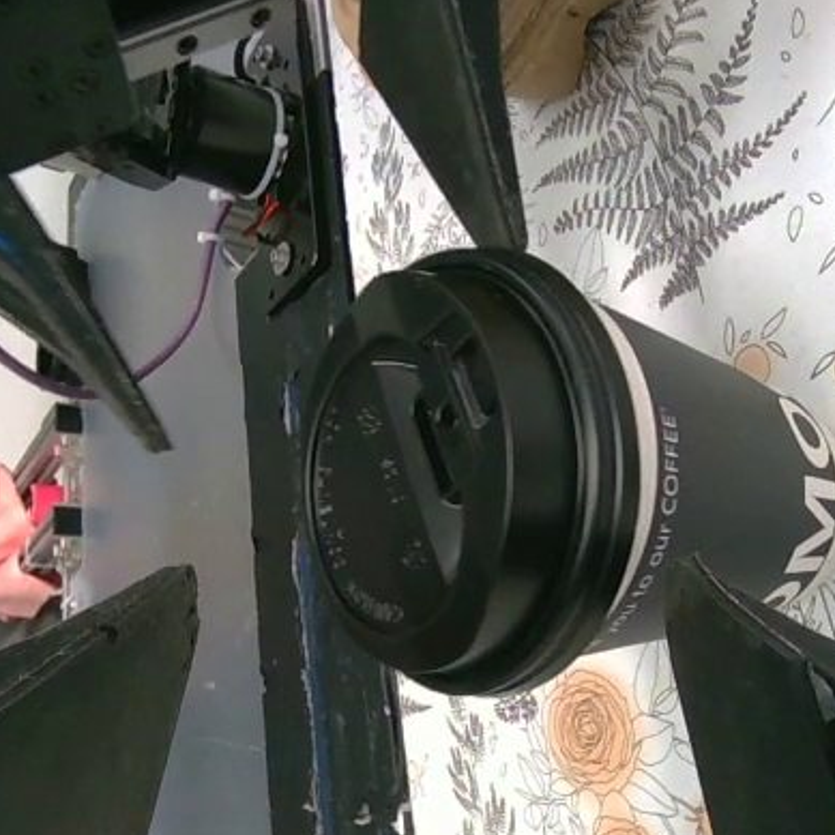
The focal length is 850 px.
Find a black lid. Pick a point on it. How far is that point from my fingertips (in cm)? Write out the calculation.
Where the fingertips would meet: at (430, 586), depth ≈ 14.9 cm
Black lid: at (473, 445), depth ≈ 14.7 cm
Forward = object depth - fingertip depth = 14.7 - 14.9 = -0.2 cm
Right of the fingertips ≈ 0.7 cm
Down from the fingertips ≈ -2.5 cm
Total distance = sqrt(forward^2 + right^2 + down^2) = sqrt((-0.2)^2 + 0.7^2 + (-2.5)^2) = 2.6 cm
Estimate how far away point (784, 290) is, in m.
0.24
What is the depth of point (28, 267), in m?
0.15
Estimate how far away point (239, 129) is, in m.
0.47
